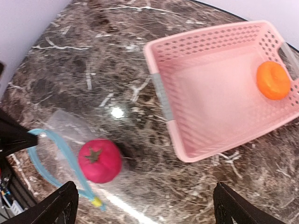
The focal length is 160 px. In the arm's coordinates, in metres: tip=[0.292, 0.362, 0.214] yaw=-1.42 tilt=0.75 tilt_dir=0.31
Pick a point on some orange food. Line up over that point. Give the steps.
Orange food: pixel (273, 80)
Where the gripper would land: (162, 170)
Offset right in the picture ≈ 0.227 m
Offset up in the picture ≈ 0.147 m
Picture right, in the arm's axes = (cos(yaw), sin(yaw)) = (cos(-1.42), sin(-1.42)) = (0.150, -0.989)
Picture up, in the arm's axes = (-sin(yaw), cos(yaw)) = (0.989, 0.150)
Move = offset right × picture right + offset up × picture up = 0.227 × (0.150, -0.989) + 0.147 × (0.989, 0.150) = (0.179, -0.202) m
Goal = tip + move = (0.292, 0.362) + (0.179, -0.202) = (0.471, 0.160) m
Distance to move = √(0.179² + (-0.202)²) = 0.270 m
Already lined up (within 0.02 m)? 0.270 ≥ 0.02, so no
